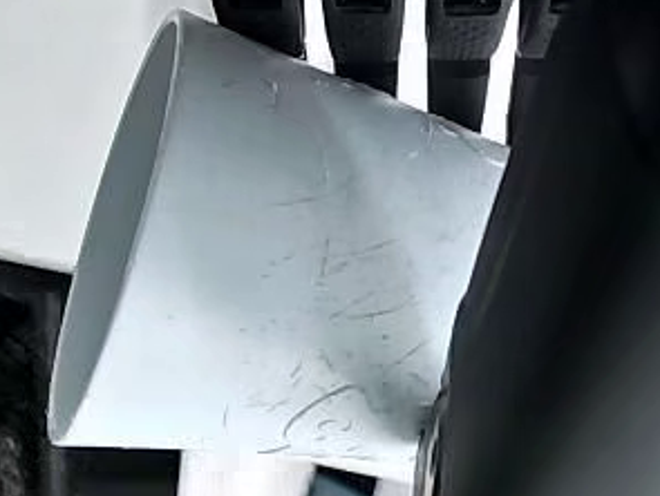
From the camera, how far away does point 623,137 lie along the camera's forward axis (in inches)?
1.69

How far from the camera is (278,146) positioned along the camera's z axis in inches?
3.96

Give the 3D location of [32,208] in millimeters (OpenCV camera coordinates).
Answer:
(-189, -27, 455)

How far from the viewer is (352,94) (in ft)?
0.38

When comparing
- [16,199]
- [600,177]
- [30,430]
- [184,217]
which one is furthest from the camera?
[30,430]

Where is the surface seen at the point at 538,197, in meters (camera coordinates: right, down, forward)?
(0.017, -0.004, 0.052)

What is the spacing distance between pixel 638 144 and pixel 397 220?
0.214 ft

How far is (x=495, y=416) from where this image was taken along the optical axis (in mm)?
62

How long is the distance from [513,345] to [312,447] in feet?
0.20

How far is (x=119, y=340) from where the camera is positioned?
0.319 feet

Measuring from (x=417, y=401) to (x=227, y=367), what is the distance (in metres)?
0.03

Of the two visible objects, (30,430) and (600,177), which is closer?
(600,177)

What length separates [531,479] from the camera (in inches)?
2.43

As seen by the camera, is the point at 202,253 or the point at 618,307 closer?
the point at 618,307

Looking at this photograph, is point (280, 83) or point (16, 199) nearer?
point (280, 83)

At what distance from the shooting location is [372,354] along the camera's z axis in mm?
105

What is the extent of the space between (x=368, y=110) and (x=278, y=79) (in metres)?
0.02

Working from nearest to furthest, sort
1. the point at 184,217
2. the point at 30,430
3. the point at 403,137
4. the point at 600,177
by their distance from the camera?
the point at 600,177, the point at 184,217, the point at 403,137, the point at 30,430

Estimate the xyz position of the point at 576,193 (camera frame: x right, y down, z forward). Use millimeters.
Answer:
(18, -4, 47)

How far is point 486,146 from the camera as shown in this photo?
123mm

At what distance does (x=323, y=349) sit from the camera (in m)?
0.10
